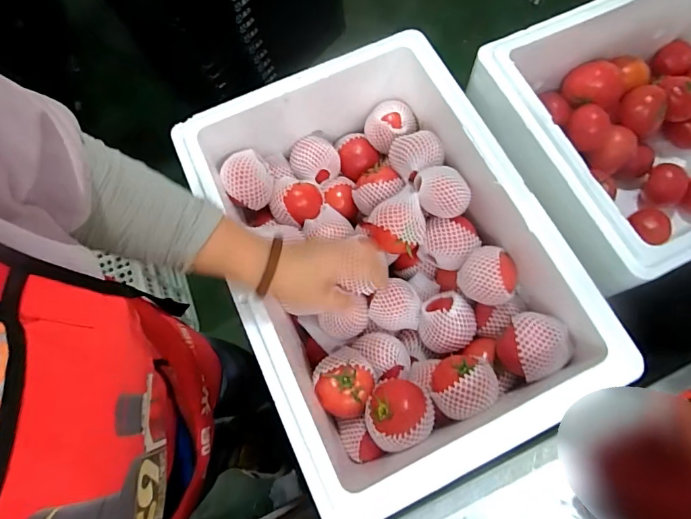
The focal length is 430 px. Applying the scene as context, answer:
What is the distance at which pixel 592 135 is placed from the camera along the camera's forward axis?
0.653 m

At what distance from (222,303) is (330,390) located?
94.4 cm

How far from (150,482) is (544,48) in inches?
26.35

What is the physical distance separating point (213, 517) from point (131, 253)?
107.7 centimetres

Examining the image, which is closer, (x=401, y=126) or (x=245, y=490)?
(x=401, y=126)

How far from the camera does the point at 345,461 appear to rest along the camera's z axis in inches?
22.08

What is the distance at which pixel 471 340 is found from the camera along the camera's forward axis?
0.563 metres

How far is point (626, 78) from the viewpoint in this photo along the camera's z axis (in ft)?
2.260

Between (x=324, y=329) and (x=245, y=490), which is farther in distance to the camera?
(x=245, y=490)

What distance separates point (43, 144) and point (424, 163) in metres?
0.443

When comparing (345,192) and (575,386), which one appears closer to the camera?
(575,386)

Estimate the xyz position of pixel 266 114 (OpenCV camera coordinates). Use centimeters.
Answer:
(-10.4, -19.3, 57.0)

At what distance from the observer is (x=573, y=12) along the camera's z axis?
0.584 m

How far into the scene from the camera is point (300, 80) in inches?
21.74

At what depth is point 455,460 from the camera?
1.349 feet

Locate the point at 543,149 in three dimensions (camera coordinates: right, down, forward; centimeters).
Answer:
(24.4, -13.5, 51.8)

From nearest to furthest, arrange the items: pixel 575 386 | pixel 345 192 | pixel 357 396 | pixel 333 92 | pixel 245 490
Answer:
pixel 575 386, pixel 357 396, pixel 333 92, pixel 345 192, pixel 245 490

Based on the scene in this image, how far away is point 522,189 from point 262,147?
363 mm

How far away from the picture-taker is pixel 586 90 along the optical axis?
25.96 inches

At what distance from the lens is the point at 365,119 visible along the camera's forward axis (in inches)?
26.00

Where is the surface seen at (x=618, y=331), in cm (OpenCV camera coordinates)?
(28.8, 7.6, 44.5)

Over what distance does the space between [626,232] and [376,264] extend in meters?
0.302

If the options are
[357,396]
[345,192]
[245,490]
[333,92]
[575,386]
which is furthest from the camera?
[245,490]
